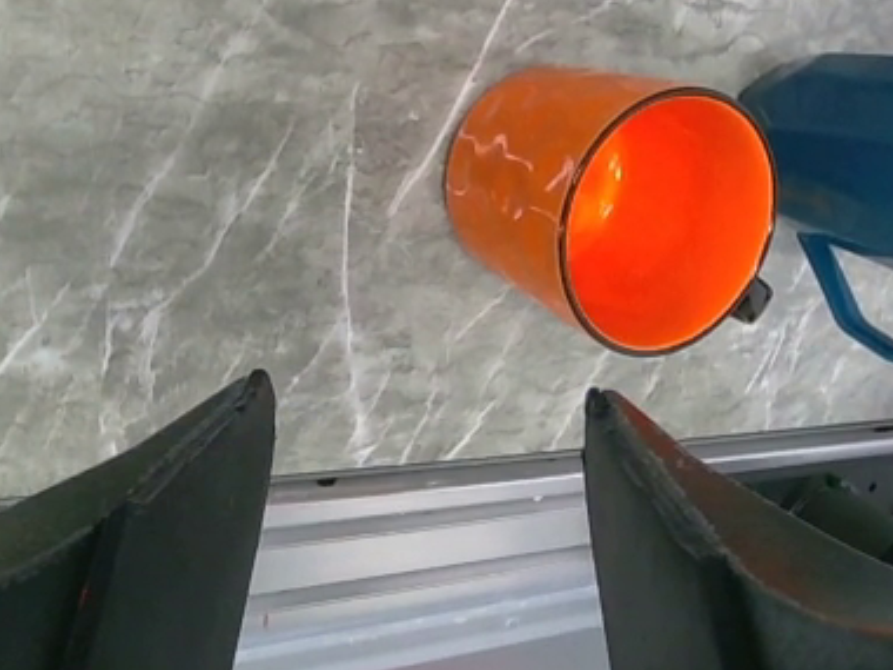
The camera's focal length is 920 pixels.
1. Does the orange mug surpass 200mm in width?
No.
